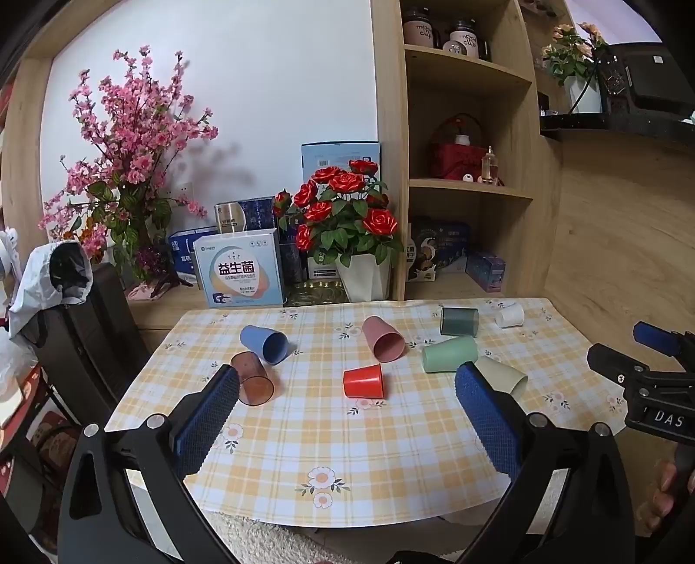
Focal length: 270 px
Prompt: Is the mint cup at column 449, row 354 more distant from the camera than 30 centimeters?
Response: yes

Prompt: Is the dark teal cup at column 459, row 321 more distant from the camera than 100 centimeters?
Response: no

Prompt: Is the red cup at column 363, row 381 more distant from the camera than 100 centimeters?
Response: no

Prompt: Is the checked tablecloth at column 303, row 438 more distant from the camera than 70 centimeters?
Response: no

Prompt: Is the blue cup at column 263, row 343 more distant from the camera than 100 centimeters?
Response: no

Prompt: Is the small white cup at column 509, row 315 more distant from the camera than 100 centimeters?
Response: no

